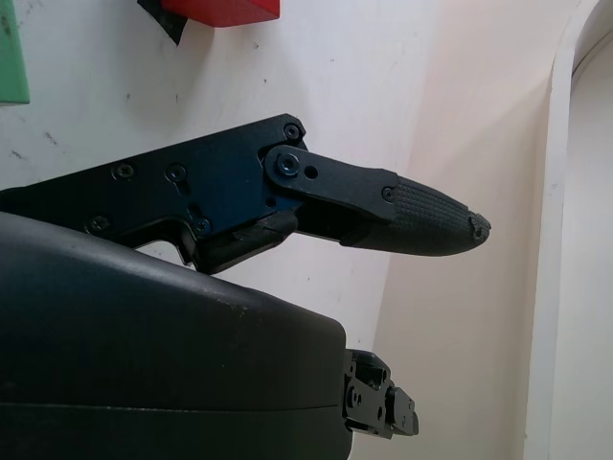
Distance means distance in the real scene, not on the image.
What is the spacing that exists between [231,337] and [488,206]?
0.594 metres

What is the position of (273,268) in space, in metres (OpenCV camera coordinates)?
(-0.036, 0.033, 0.334)

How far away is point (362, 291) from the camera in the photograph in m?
0.523

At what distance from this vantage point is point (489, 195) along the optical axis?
590 mm

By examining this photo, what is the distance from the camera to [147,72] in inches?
7.96

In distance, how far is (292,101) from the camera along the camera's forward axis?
33.5 centimetres

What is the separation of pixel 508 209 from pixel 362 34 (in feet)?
1.105

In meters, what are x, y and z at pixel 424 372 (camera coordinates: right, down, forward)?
(0.157, 0.201, 0.534)

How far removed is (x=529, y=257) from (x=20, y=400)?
0.598 metres

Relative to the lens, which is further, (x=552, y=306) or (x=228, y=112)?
(x=552, y=306)

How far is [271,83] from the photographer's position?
0.997ft

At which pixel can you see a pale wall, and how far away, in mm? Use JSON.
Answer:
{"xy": [478, 124], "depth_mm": 636}

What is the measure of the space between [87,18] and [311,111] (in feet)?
0.728

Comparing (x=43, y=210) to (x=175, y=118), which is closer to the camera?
(x=43, y=210)

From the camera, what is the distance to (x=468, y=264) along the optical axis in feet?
1.839

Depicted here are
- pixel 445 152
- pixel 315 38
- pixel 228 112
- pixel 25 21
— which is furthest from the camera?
pixel 445 152

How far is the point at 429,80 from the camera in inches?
27.13

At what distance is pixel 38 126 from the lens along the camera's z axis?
6.30 inches
